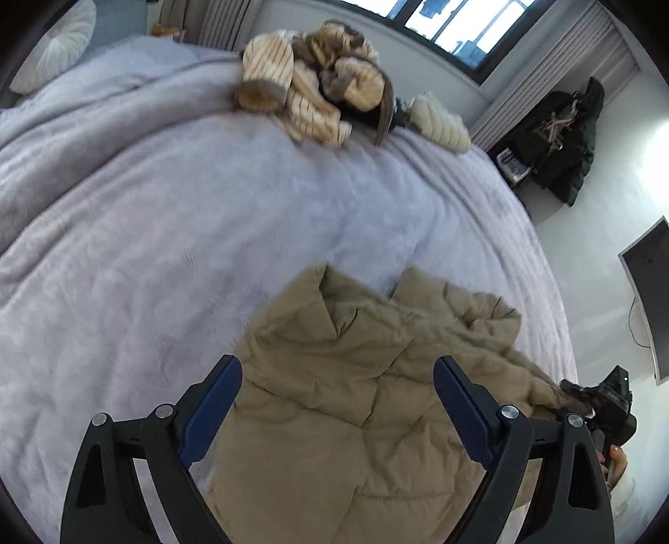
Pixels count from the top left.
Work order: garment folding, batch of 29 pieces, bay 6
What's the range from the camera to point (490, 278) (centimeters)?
50.2
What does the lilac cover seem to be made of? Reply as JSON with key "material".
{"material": "soft fabric"}
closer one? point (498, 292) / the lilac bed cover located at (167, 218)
lilac bed cover located at (167, 218)
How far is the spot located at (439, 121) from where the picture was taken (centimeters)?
72.2
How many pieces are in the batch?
The batch has 29 pieces.
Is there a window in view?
Yes, there is a window at the top of the photo.
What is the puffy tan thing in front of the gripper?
It is a padded jacket.
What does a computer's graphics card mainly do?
Renders images for the display
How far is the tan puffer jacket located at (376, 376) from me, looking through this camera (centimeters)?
23.6
